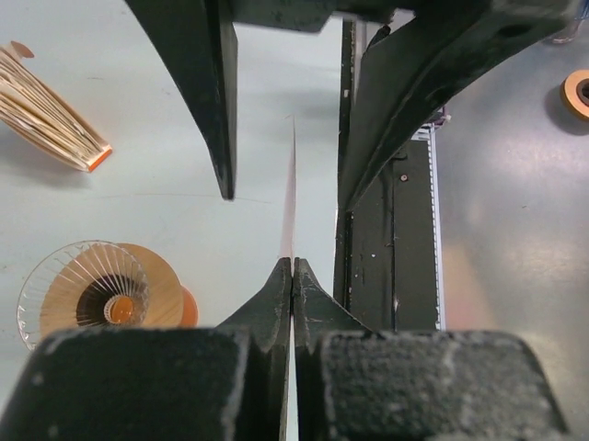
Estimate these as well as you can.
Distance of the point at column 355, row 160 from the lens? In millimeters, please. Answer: 157 mm
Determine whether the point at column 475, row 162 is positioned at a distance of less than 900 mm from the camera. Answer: yep
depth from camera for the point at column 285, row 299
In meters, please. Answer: 0.099 m
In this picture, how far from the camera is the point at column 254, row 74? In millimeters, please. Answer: 584 mm
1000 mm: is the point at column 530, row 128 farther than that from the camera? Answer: nope
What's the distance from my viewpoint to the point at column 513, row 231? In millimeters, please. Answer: 521 mm
